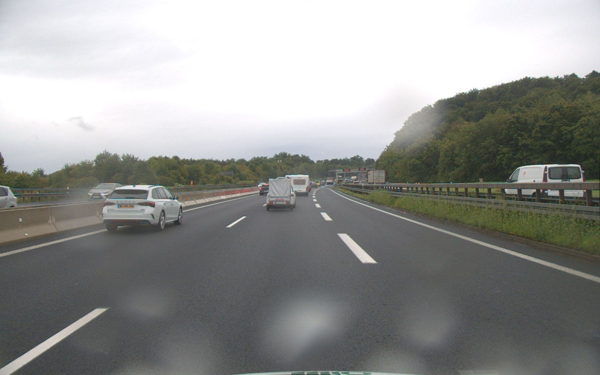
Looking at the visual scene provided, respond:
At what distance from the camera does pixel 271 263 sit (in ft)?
32.1

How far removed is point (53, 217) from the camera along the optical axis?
1546 centimetres

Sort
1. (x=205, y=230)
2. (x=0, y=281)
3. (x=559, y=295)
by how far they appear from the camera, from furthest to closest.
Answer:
(x=205, y=230) > (x=0, y=281) > (x=559, y=295)

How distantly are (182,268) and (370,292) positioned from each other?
149 inches

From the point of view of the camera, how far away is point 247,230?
16.9 meters

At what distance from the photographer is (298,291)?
24.1 ft

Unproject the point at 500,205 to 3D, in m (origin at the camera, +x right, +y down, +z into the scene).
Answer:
(6.45, 0.64, 16.60)

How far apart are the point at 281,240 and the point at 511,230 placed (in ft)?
23.0

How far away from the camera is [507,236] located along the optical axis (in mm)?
15493

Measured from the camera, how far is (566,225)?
500 inches

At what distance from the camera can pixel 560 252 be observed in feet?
39.9

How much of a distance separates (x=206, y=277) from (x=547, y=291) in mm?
5324

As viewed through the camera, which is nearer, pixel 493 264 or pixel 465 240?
pixel 493 264

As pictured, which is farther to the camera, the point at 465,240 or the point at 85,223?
the point at 85,223

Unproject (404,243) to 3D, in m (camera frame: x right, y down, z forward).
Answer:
(2.61, 1.49, 13.29)

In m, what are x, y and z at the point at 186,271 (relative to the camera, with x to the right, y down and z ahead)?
(-2.08, 1.46, 8.86)

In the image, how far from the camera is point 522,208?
15.5m

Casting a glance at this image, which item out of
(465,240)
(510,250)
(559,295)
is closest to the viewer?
(559,295)

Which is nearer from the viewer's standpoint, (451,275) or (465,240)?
(451,275)

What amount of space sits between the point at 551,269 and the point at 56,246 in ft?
36.9

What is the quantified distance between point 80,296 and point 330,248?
636cm

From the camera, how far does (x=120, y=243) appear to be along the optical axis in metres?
14.8

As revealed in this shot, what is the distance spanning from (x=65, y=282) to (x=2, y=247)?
5359mm
